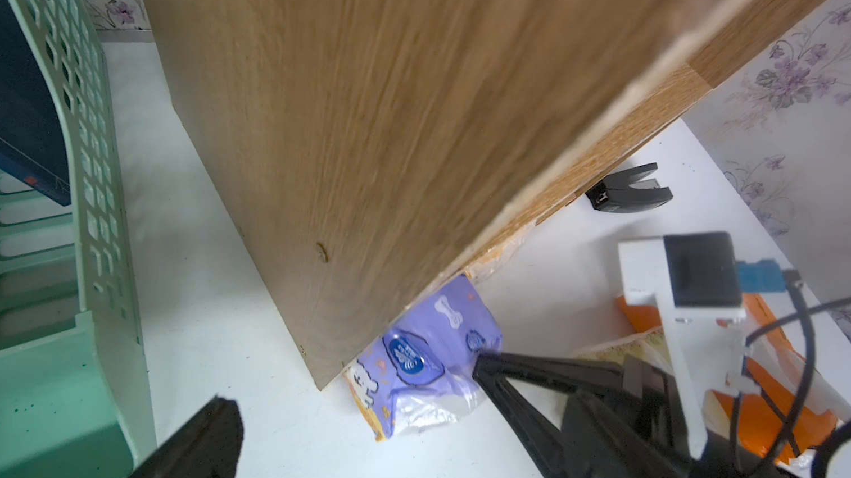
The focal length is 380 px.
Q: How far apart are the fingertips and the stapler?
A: Approximately 42.4 centimeters
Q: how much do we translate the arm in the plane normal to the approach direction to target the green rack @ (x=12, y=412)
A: Left 22.5 centimeters and down 11.2 centimeters
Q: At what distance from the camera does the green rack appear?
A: Approximately 21.5 centimeters
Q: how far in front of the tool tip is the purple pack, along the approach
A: Approximately 9.3 centimeters
